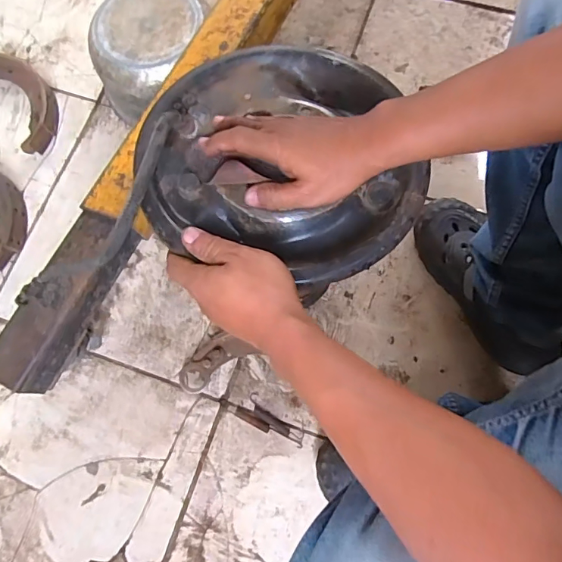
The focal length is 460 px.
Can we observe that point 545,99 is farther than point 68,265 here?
No

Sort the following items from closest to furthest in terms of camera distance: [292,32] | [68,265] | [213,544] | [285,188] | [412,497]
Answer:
[412,497], [285,188], [68,265], [213,544], [292,32]

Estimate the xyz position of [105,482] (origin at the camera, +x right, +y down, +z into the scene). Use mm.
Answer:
(-245, 282, 668)

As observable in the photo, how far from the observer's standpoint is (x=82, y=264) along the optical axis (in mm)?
577

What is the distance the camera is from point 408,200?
1.329 ft

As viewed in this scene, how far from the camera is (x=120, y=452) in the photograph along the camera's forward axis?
0.676 meters

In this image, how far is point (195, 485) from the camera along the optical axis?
2.163 feet

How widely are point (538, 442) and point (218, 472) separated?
0.461 metres

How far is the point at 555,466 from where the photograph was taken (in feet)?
1.001

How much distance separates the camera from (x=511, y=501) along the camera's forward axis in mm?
226

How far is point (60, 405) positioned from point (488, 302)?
614 millimetres

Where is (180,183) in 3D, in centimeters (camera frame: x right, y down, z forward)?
(-8.9, -8.7, 41.3)

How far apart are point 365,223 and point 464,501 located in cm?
24.8

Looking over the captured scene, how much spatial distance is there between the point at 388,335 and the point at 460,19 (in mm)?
599

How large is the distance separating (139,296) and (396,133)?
1.670 feet

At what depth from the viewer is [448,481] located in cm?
23.8

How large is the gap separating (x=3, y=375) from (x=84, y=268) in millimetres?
149

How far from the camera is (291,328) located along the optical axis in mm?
327

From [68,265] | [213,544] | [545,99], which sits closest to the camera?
[545,99]

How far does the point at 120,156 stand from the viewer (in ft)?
1.989

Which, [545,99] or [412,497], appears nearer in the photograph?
[412,497]

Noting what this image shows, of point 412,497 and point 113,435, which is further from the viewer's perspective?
point 113,435

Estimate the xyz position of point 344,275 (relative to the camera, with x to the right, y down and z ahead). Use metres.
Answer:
(0.053, -0.005, 0.381)
